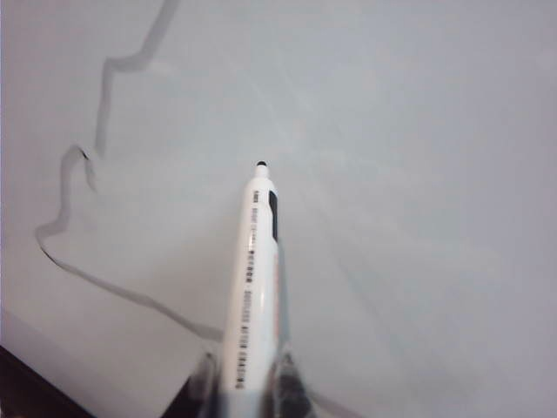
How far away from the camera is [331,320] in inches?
8.46

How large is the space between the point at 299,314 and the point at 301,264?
1.20 inches

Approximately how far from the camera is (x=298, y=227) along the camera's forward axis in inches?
8.41

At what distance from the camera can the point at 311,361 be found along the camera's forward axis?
228 millimetres

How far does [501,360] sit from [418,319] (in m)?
0.038

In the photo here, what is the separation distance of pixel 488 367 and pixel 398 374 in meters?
0.043

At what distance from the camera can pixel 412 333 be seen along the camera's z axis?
0.194 meters

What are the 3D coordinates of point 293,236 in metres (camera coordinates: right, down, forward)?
(0.006, 0.016, 0.216)

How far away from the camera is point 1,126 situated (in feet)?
1.079

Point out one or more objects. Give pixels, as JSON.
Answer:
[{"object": "pen", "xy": [253, 279]}]

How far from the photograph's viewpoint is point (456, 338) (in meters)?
0.184

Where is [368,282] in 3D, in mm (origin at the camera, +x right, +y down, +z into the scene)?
(43, 38, 200)

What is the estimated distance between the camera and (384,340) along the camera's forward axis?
20.2 centimetres

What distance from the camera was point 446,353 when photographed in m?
0.188

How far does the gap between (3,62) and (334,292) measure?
30.9 centimetres
